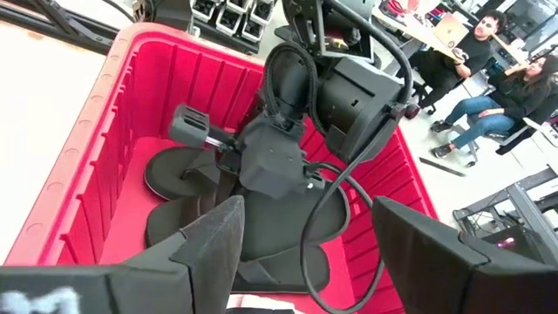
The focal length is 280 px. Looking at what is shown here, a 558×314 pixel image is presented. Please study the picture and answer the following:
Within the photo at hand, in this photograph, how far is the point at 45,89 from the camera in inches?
17.96

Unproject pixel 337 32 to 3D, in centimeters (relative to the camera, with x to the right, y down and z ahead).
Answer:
(5.0, -11.0, 24.4)

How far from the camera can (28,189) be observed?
36.7cm

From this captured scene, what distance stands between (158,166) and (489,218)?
9.998 feet

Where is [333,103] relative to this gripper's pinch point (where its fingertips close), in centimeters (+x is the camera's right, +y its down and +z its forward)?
(3.3, -6.4, 12.1)

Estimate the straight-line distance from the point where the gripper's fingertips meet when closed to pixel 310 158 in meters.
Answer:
0.478

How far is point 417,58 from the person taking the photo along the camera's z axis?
122.91 inches

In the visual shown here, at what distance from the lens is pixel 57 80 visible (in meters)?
0.474

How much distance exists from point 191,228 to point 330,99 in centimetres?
18.1

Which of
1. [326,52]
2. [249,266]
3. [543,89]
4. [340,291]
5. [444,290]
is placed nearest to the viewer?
[444,290]

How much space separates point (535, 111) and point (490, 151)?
1277 mm

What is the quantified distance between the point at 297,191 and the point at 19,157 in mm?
397

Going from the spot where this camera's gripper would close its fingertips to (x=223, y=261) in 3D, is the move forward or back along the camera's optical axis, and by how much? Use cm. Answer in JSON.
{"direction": "back", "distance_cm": 2.9}

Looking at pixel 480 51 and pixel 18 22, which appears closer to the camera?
pixel 18 22

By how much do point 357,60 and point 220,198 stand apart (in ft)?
0.688

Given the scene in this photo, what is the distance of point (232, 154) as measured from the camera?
29.1cm

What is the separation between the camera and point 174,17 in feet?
1.580

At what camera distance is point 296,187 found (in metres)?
0.254

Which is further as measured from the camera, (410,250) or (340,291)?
(340,291)

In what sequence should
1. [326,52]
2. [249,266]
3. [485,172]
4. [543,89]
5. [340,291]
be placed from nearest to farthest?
[326,52], [249,266], [340,291], [543,89], [485,172]

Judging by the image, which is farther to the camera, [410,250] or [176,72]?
[176,72]

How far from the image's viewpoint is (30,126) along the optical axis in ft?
1.352

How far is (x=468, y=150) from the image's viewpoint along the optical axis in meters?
3.558

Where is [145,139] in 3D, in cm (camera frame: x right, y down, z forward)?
(-23.1, -3.5, 48.0)

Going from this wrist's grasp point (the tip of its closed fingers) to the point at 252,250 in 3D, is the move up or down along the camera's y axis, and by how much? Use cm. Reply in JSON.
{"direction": "down", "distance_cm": 10.2}

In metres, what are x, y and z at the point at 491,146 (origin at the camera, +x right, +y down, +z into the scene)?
(2.966, -0.188, 3.914)

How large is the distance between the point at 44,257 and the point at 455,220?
3.007 m
